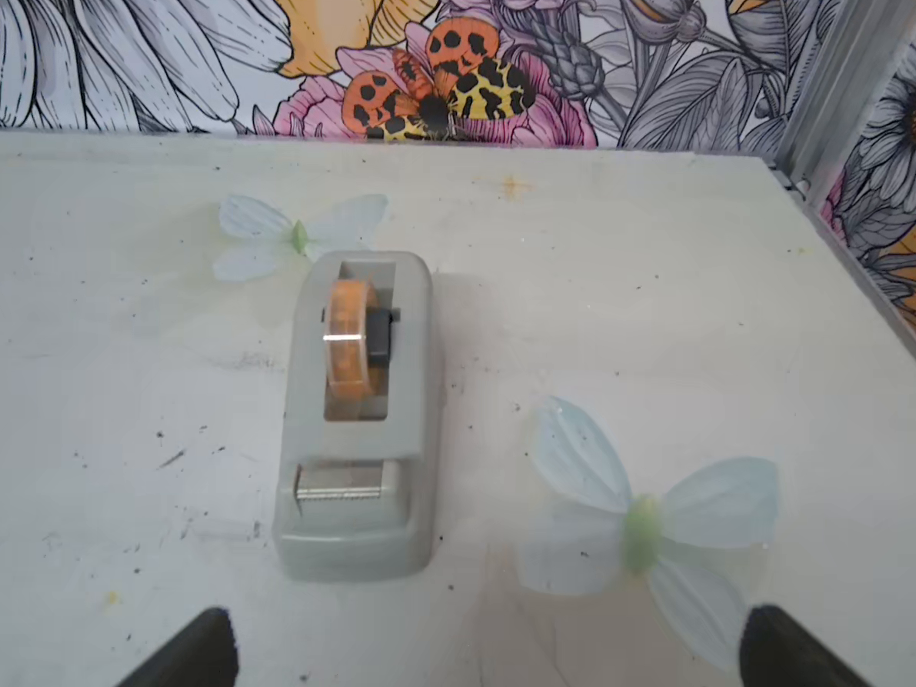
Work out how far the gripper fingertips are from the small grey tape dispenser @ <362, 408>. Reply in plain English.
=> About 106 mm.
